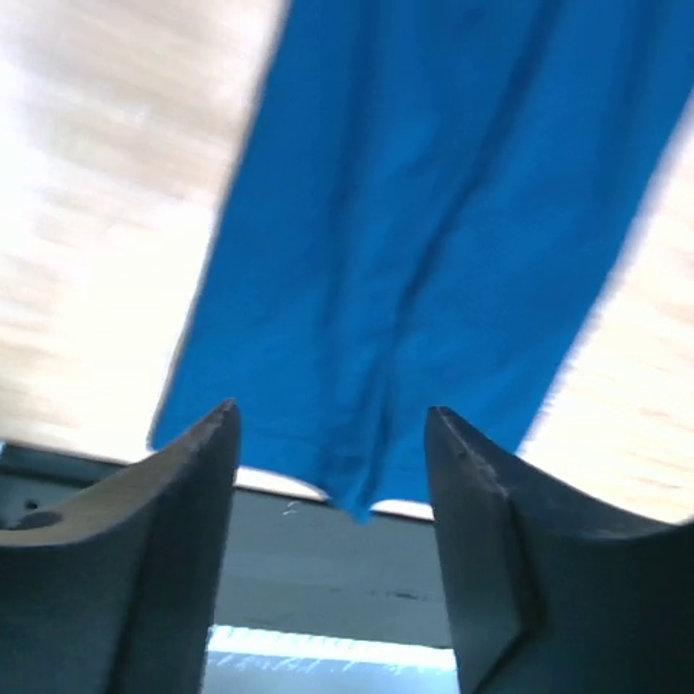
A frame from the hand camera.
Input: Where is the blue cloth @ <451, 158> left-right relative to the gripper fingers, and how far?
Output: Around 5.3 cm to the right.
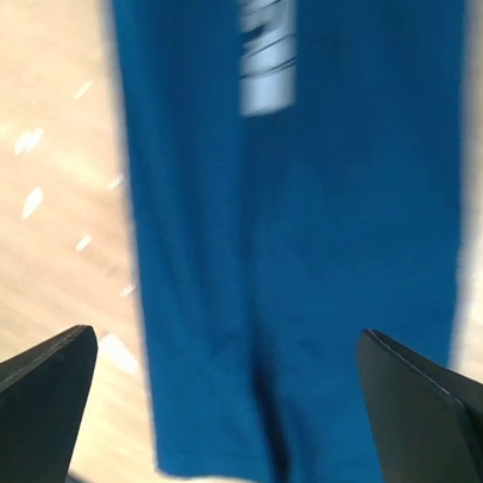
Input: Where is the blue cloth @ <299, 226> left-right relative to the gripper fingers, and how far?
Output: Around 4.3 cm to the right.
